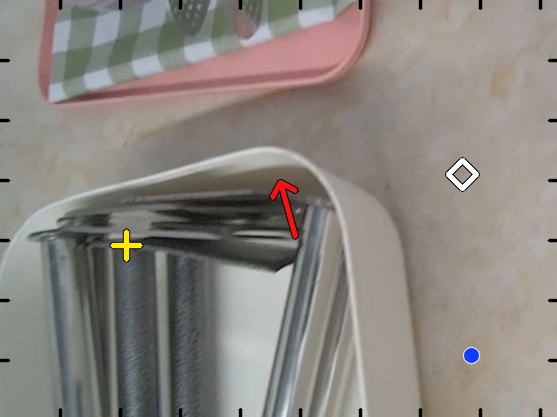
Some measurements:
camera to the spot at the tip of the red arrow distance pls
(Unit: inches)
about 11.7 inches
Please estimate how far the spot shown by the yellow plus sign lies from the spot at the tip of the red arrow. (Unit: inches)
about 3.9 inches
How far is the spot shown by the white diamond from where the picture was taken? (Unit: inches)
about 11.1 inches
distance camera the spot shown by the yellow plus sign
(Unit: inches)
about 13.6 inches
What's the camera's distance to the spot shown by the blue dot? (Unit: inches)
about 10.6 inches
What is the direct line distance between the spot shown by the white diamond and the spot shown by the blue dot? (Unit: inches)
about 3.6 inches
